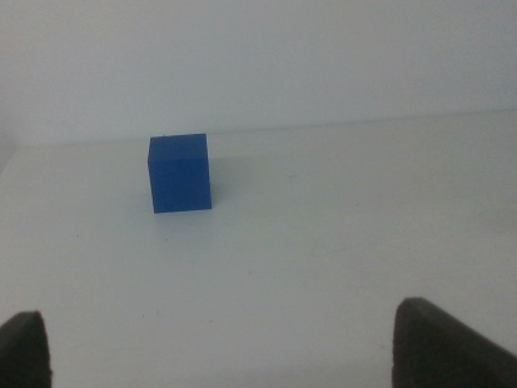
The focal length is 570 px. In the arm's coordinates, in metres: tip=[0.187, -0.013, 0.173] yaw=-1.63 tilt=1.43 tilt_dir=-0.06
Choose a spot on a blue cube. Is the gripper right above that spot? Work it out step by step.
Blue cube: at (180, 173)
Going straight down, the gripper lands: below the image
Offset right in the image ≈ -0.031 m
Offset up in the image ≈ 0.335 m
Image right, in the arm's axes = (cos(yaw), sin(yaw)) = (cos(-1.63), sin(-1.63)) = (-0.059, -0.998)
Image up, in the arm's axes = (-sin(yaw), cos(yaw)) = (0.998, -0.059)
Move = offset right × image right + offset up × image up = -0.031 × (-0.059, -0.998) + 0.335 × (0.998, -0.059) = (0.336, 0.011) m
New position = tip + move = (0.187, -0.013) + (0.336, 0.011) = (0.523, -0.002) m
Distance to move = √(0.336² + 0.011²) = 0.336 m
Lined up (within 0.02 m)? 0.336 ≥ 0.02, so no
